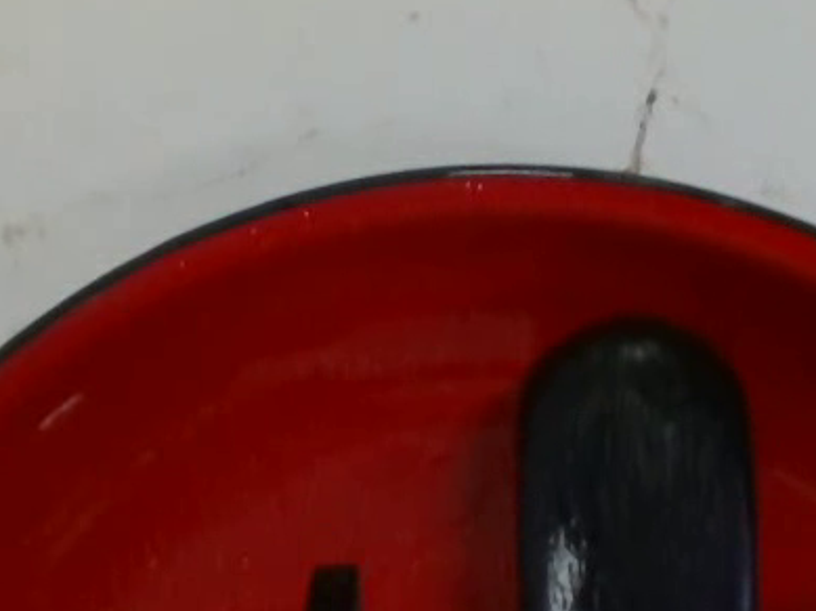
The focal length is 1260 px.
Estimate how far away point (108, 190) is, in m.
0.256
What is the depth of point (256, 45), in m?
0.264
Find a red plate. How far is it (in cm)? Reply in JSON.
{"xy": [183, 448], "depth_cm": 23.2}
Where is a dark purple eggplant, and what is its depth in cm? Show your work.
Pixel: (636, 530)
Edge pixels: (521, 561), (756, 561)
Apparent span = 756 - 521 = 235 px
Physical span ~ 3.5 cm
Distance = focal length * physical span / apparent span = 1260 * 3.5 / 235 = 18.8 cm
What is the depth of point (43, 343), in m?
0.217
